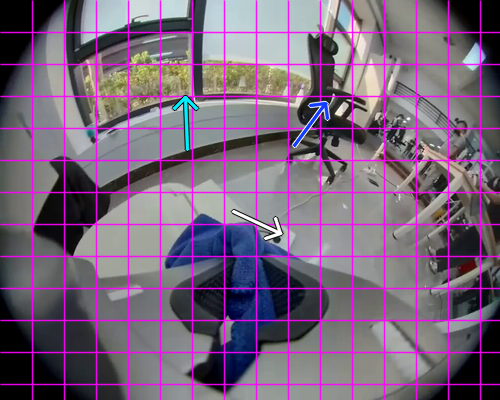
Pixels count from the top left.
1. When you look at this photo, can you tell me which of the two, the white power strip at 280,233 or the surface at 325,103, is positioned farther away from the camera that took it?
Looks like the surface at 325,103.
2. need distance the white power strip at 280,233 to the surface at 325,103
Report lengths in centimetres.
Somewhere around 114.0 centimeters.
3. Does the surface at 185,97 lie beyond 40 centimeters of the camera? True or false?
True.
